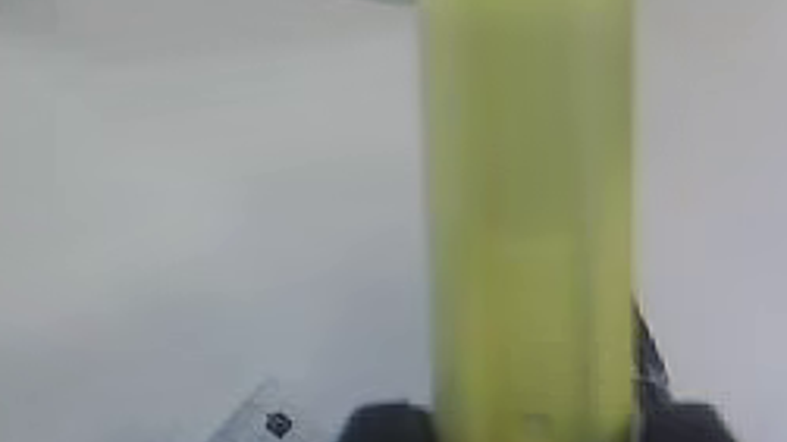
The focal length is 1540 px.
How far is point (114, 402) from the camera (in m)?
0.38
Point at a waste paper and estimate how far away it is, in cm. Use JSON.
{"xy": [518, 39], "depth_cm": 9.9}
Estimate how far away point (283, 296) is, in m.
0.41
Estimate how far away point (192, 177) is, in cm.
42.8
